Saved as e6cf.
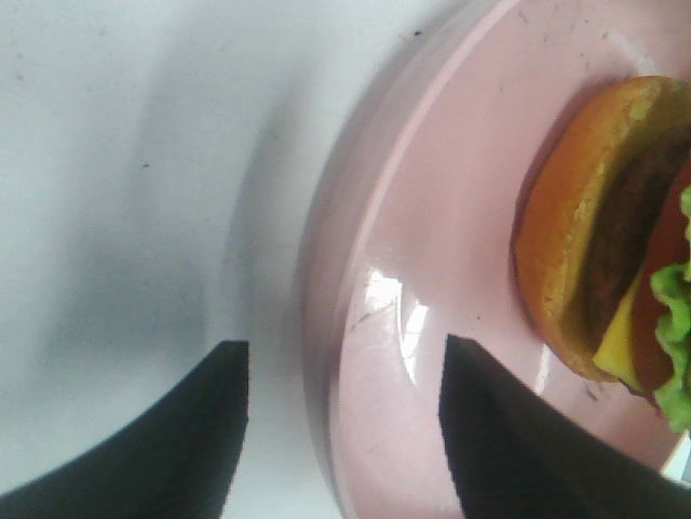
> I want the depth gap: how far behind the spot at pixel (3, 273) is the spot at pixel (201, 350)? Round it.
Around 1 inch
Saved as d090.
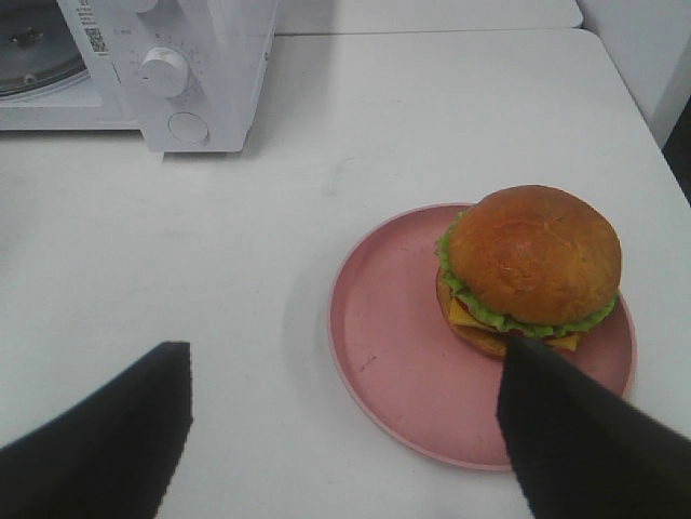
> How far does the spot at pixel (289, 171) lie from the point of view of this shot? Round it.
Around 21 inches
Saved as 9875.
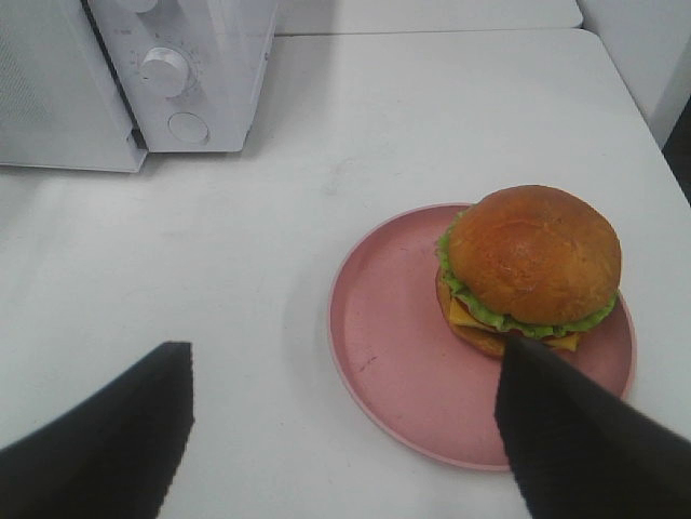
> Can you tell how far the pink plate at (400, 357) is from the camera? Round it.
Around 15 inches
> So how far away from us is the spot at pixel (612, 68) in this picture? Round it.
Around 25 inches
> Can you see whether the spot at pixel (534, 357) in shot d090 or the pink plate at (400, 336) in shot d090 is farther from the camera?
The pink plate at (400, 336) in shot d090
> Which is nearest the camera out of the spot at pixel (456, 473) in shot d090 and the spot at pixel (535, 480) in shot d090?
The spot at pixel (535, 480) in shot d090
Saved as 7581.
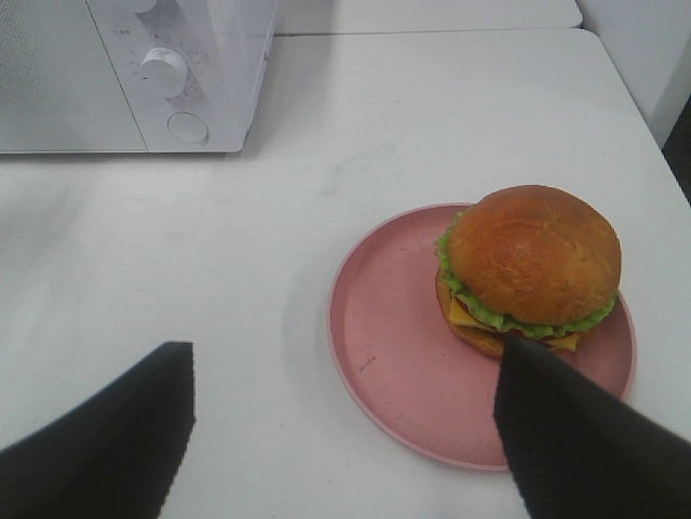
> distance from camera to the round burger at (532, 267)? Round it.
Around 13 inches
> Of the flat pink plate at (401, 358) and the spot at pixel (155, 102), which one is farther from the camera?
The spot at pixel (155, 102)
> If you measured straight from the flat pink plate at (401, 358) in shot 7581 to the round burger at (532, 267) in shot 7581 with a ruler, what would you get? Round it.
Around 5 inches
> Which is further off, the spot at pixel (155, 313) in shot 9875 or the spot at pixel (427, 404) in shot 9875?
The spot at pixel (155, 313) in shot 9875
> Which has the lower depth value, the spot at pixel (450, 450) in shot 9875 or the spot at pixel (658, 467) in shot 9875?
The spot at pixel (658, 467) in shot 9875
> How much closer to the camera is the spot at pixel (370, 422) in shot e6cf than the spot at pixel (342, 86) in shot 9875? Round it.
18 inches
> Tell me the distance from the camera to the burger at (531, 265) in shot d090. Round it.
Around 13 inches
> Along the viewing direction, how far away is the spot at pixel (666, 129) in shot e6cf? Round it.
Around 7 inches
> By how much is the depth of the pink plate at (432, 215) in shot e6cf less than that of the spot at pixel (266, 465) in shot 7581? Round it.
7 inches
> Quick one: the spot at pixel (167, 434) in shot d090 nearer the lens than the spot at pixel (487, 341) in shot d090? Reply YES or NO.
YES
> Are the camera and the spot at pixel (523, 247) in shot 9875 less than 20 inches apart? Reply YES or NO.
YES
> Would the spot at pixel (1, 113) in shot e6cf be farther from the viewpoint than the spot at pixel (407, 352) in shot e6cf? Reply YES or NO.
NO
